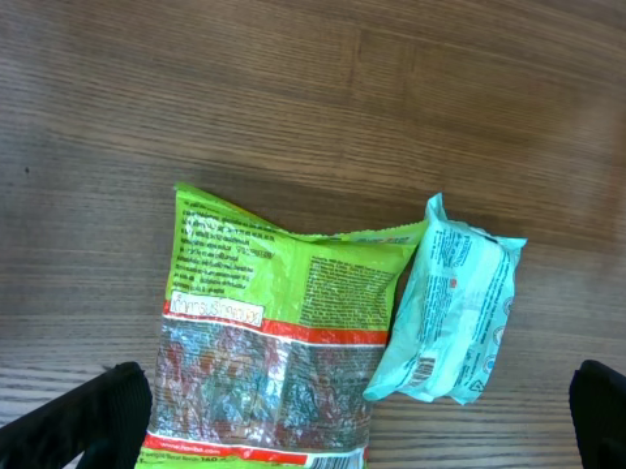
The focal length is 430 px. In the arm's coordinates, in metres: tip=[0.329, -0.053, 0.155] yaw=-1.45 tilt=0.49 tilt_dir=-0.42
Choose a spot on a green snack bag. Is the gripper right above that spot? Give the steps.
Green snack bag: at (278, 298)
Spot straight below the gripper: (292, 288)
Offset right in the picture: about -0.008 m
Offset up in the picture: about -0.006 m
Picture right, in the arm's axes = (cos(yaw), sin(yaw)) = (cos(-1.45), sin(-1.45)) = (0.121, -0.993)
Picture up, in the arm's axes = (-sin(yaw), cos(yaw)) = (0.993, 0.121)
Move = offset right * picture right + offset up * picture up = -0.008 * (0.121, -0.993) + (-0.006) * (0.993, 0.121) = (-0.007, 0.007) m
New position = tip + move = (0.329, -0.053) + (-0.007, 0.007) = (0.322, -0.046) m
Distance to move = sqrt((-0.007)^2 + 0.007^2) = 0.010 m
Lined up (within 0.02 m)? 0.010 < 0.02, so yes
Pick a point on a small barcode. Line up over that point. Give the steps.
Small barcode: at (427, 362)
Spot straight below the gripper: (292, 288)
Offset right in the picture: about 0.077 m
Offset up in the picture: about -0.045 m
Picture right, in the arm's axes = (cos(yaw), sin(yaw)) = (cos(-1.45), sin(-1.45)) = (0.121, -0.993)
Picture up, in the arm's axes = (-sin(yaw), cos(yaw)) = (0.993, 0.121)
Move = offset right * picture right + offset up * picture up = 0.077 * (0.121, -0.993) + (-0.045) * (0.993, 0.121) = (-0.035, -0.082) m
New position = tip + move = (0.329, -0.053) + (-0.035, -0.082) = (0.294, -0.135) m
Distance to move = sqrt((-0.035)^2 + (-0.082)^2) = 0.089 m
Lined up already (within 0.02 m)? 0.089 >= 0.02, so no
